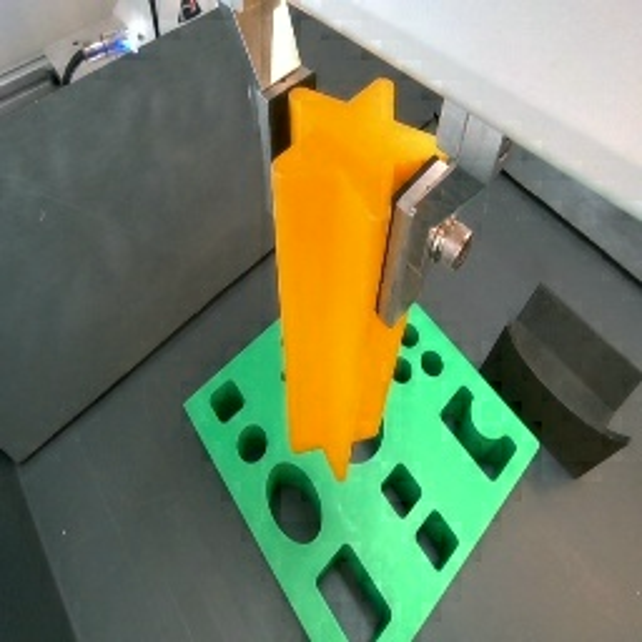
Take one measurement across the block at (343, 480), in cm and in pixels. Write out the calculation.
Physical size ≈ 22.9 cm
Endpoints: (262, 551), (473, 368)
Apparent size = √((473 − 262)² + (551 − 368)²) = 279 px
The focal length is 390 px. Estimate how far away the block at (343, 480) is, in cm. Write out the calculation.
Distance = focal length × physical size ÷ apparent size = 390 × 22.9 ÷ 279 = 32.0 cm
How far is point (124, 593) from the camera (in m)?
0.338
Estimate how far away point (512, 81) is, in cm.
6.7
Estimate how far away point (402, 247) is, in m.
0.113
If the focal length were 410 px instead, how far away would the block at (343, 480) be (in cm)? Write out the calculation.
Distance = focal length × physical size ÷ apparent size = 410 × 22.9 ÷ 279 = 33.7 cm
